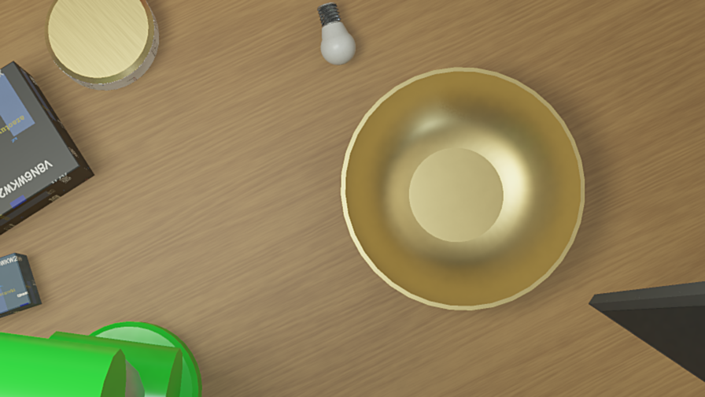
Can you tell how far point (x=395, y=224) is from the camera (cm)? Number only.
94.2
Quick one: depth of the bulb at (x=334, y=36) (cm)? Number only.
93.9
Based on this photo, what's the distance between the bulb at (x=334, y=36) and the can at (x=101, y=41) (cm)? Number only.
18.0
